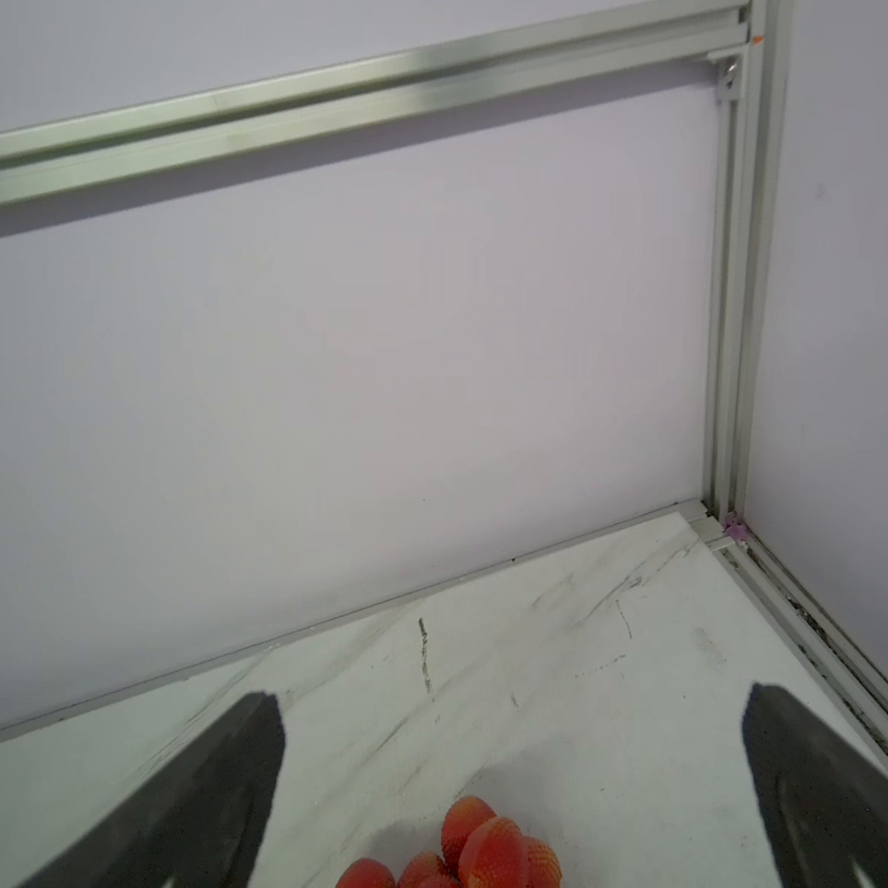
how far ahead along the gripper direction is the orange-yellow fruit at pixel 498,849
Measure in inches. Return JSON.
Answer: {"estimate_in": 3.0}
